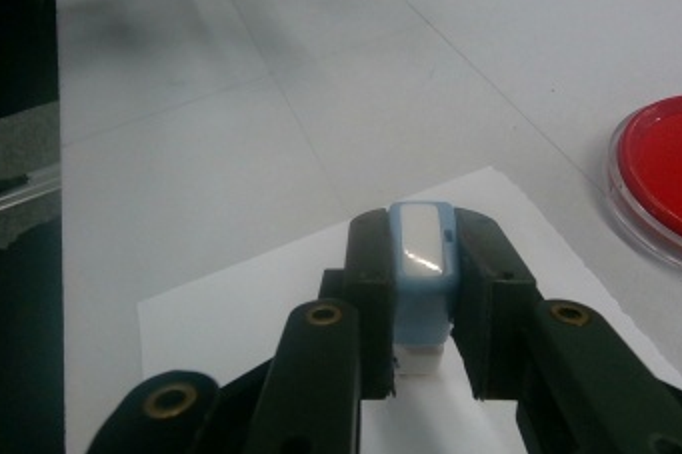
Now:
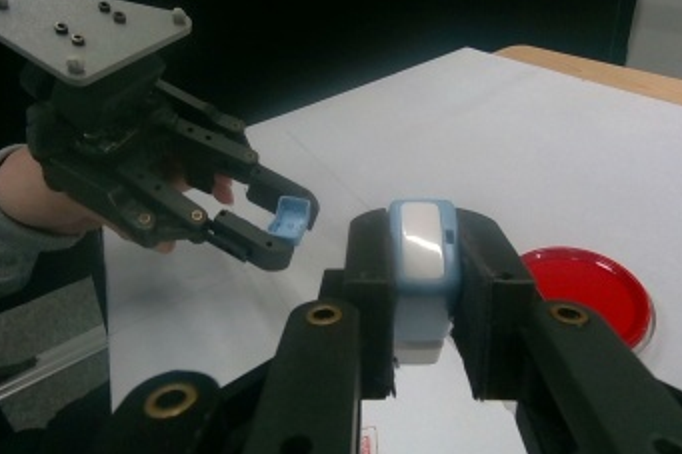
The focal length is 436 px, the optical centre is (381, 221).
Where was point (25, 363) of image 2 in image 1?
[15, 179]
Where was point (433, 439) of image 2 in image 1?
hidden
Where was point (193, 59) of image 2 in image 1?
out of view
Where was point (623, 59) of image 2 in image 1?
out of view
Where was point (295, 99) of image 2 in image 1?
out of view
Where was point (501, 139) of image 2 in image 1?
out of view
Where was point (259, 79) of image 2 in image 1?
out of view
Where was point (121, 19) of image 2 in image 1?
out of view
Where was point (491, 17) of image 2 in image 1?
out of view
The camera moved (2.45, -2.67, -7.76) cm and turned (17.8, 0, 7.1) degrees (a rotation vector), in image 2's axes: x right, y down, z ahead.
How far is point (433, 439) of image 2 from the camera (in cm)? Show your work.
Match in image 1: hidden, so can't triangulate
Depth by eye ≈ 19.7 cm
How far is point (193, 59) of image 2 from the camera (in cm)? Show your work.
Match in image 1: out of view, so can't triangulate
Depth by eye ≈ 65.2 cm
